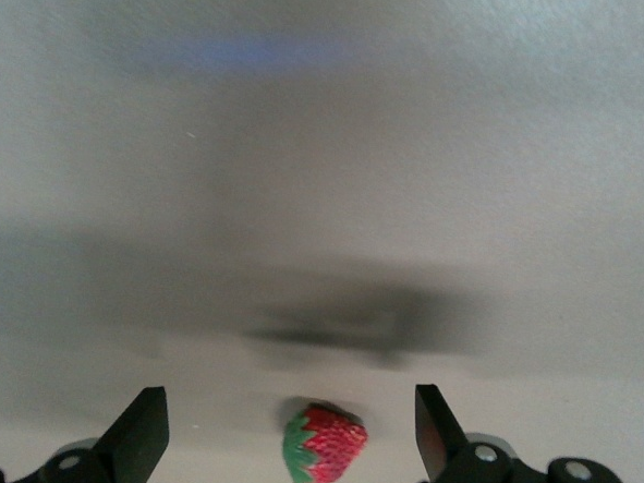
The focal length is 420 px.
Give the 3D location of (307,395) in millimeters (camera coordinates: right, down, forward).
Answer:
(-6, 70, 192)

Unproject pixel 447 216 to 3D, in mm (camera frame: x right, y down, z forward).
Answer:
(41, -8, 139)

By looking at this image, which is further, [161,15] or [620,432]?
[620,432]

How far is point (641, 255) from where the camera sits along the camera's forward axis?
0.461 ft

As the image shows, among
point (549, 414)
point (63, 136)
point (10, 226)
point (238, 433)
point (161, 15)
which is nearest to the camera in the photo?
point (161, 15)

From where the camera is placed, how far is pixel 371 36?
0.371 feet

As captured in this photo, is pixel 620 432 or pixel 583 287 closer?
pixel 583 287

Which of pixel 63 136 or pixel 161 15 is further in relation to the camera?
pixel 63 136

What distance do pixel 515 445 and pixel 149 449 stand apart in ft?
0.54

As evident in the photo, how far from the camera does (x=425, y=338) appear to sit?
0.551ft

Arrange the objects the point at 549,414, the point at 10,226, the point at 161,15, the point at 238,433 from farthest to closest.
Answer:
the point at 238,433 > the point at 549,414 > the point at 10,226 > the point at 161,15

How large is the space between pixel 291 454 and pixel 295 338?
0.05m

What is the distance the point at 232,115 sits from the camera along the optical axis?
0.418 ft

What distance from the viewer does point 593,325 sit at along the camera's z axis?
157 millimetres

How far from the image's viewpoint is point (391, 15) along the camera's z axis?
11.0 centimetres

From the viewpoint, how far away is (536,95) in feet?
0.39

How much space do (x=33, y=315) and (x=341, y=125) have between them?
0.511ft

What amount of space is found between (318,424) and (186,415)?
6.9cm

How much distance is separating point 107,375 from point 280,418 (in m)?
0.08

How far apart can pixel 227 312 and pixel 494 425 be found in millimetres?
131

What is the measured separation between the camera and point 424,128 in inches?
4.91

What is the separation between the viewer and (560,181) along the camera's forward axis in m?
0.13

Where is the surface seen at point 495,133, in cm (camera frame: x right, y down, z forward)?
(5.1, -3.2, 12.4)
